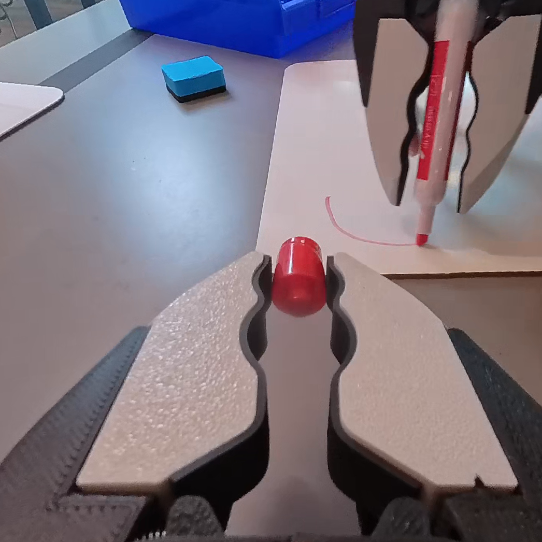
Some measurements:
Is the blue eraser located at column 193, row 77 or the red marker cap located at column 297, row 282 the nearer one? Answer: the red marker cap
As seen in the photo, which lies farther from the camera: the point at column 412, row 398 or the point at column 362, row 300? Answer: The point at column 362, row 300 lies farther out.
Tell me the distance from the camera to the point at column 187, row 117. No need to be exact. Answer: I'd say 0.39 meters.
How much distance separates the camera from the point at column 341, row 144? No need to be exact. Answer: About 0.33 meters.
